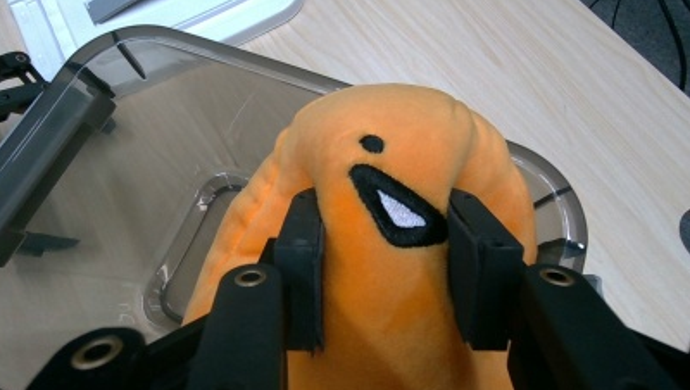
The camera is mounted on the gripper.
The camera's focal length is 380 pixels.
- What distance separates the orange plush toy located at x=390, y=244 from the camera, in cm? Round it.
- About 9cm.
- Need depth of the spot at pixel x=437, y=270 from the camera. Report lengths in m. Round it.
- It's about 0.09m away.
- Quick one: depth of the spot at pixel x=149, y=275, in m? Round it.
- 0.27m or so.
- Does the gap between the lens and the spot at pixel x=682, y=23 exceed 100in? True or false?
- False.
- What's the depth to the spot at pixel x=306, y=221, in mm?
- Estimated at 84mm.
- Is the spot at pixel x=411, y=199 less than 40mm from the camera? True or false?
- False.
